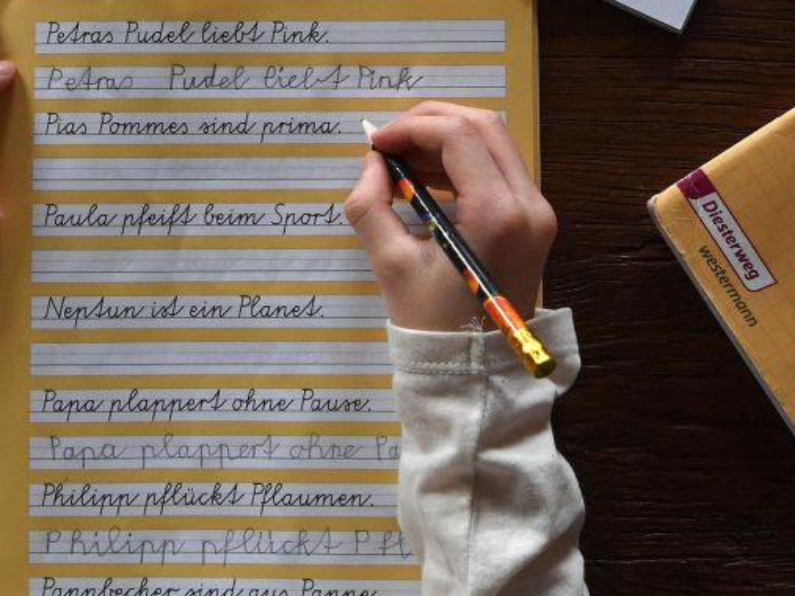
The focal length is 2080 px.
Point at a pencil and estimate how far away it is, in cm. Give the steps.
Location: (468, 264)
Opposite edges: (361, 121), (548, 375)
Size in the image = √((548 − 361)² + (375 − 121)²) = 315 px
Real size ≈ 11.2 cm
Distance from the camera = focal length × real size / size in the image = 2080 × 11.2 / 315 = 74.0 cm
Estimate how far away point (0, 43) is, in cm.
80.4
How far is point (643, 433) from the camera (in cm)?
79.5
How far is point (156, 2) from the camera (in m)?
0.80
